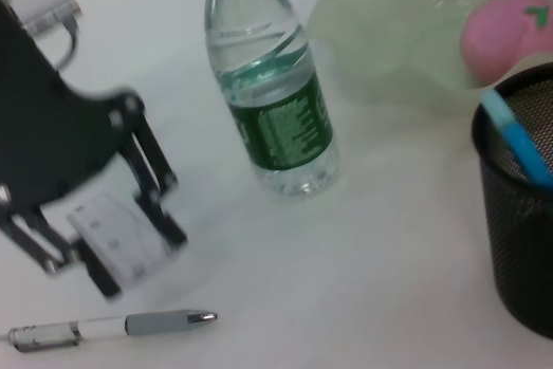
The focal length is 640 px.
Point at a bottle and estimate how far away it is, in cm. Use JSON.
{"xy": [271, 97], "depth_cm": 37.2}
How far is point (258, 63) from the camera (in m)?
0.36
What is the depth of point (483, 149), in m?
0.27
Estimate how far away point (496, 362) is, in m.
0.30
